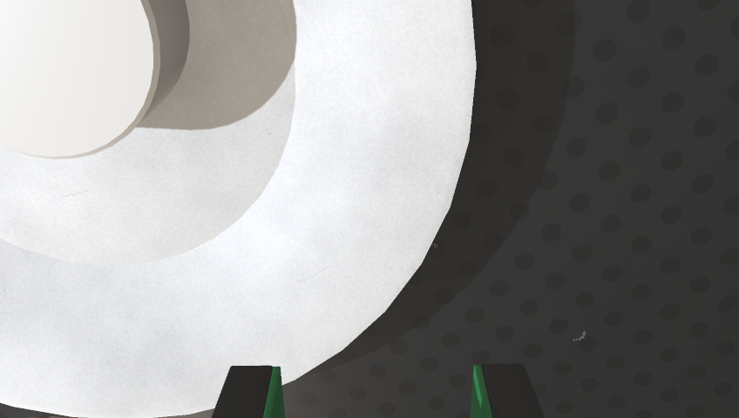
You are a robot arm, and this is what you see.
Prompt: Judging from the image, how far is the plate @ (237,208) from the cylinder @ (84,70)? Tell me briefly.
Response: Roughly 6.4 centimetres.

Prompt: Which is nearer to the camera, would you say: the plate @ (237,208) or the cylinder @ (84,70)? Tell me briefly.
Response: The cylinder is closest.

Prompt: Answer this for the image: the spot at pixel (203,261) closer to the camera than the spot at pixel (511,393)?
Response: No

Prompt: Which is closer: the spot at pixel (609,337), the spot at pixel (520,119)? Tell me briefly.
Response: The spot at pixel (520,119) is closer.

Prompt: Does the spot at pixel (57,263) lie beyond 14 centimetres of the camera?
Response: Yes

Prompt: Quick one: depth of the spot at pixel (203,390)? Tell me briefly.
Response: Estimated at 22.1 centimetres.

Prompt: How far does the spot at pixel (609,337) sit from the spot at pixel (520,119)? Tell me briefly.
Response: I'd say 8.8 centimetres.

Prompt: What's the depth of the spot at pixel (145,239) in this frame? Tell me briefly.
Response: Approximately 21.6 centimetres.

